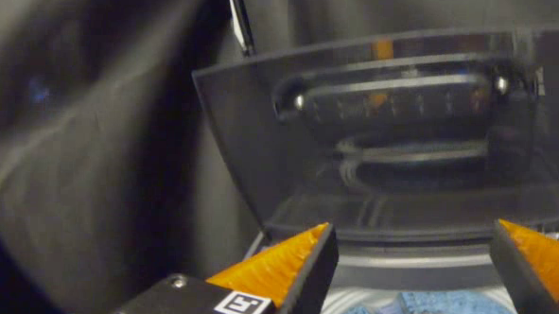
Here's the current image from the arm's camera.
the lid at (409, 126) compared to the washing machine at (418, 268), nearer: lid
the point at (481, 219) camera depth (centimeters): 23.8
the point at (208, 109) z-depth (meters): 0.291
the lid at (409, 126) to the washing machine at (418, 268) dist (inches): 6.3
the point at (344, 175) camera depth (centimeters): 27.0
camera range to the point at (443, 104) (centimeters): 18.6
